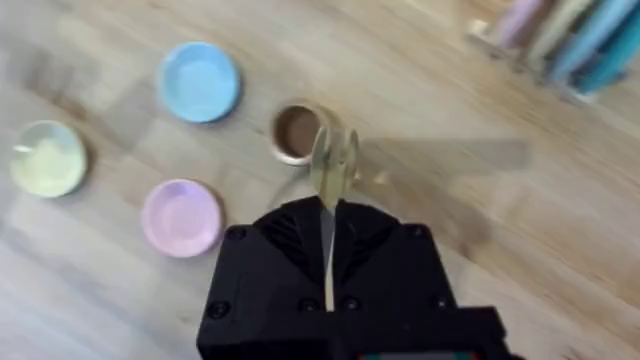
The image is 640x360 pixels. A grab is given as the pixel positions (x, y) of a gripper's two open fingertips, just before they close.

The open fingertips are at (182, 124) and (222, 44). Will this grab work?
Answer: Yes

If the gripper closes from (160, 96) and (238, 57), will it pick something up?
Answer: Yes

